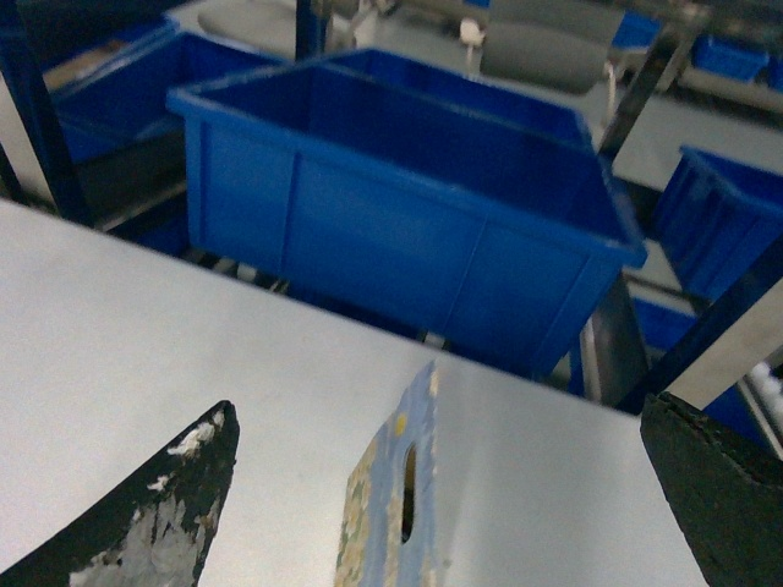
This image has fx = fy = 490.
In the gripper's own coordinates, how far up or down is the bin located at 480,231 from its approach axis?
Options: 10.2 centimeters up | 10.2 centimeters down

10.2 centimeters down

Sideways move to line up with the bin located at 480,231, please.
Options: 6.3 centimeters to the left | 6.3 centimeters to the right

6.3 centimeters to the right

